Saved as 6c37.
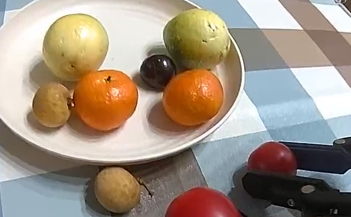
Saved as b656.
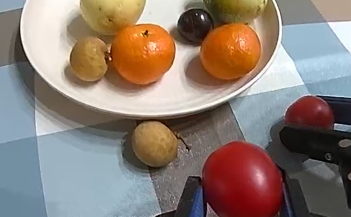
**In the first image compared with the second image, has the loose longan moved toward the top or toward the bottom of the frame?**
toward the bottom

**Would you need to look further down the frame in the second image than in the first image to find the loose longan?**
no

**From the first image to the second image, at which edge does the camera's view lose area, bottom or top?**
top

